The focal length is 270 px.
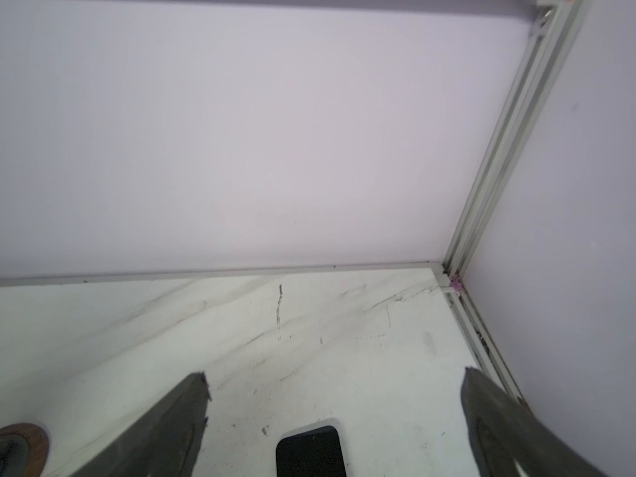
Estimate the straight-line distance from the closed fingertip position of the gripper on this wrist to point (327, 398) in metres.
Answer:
0.276

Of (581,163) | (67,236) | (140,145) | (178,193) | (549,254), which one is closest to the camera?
(581,163)

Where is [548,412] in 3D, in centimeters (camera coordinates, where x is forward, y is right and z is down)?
(33.6, 29.9, 20.9)

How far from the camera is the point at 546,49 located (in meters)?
0.286

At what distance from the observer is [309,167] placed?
15.57 inches

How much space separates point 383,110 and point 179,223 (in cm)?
35.4

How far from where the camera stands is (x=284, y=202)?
1.412 feet

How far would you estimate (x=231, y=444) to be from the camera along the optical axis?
30.4 centimetres

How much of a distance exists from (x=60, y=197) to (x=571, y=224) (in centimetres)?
68.1

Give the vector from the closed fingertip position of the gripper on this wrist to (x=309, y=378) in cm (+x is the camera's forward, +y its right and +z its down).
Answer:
(25.7, -1.5, 12.1)

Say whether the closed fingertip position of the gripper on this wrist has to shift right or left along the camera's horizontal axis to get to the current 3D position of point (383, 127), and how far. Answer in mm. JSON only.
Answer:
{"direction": "right", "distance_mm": 87}

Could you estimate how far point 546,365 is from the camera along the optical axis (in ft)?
1.102

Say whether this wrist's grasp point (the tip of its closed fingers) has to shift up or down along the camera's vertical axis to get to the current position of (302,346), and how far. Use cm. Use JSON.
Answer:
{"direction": "down", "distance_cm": 9.4}

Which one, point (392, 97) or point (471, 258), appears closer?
point (392, 97)

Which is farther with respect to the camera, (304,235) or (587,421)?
(304,235)

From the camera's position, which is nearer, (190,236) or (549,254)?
(549,254)

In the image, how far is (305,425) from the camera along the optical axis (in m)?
0.316

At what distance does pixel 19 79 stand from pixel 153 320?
0.314 metres

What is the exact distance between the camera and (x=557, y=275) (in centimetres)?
31.5

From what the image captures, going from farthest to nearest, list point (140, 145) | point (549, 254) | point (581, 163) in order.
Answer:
point (140, 145)
point (549, 254)
point (581, 163)

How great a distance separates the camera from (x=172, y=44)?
300mm

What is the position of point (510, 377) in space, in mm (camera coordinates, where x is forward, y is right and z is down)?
(395, 293, 196)

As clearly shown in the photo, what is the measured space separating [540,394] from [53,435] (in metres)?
0.591

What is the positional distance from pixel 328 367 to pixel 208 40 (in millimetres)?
397

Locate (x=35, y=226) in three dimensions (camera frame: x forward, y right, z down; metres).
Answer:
(0.437, -0.439, -0.017)

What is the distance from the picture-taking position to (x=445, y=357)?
0.370 metres

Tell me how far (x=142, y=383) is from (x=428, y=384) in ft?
1.197
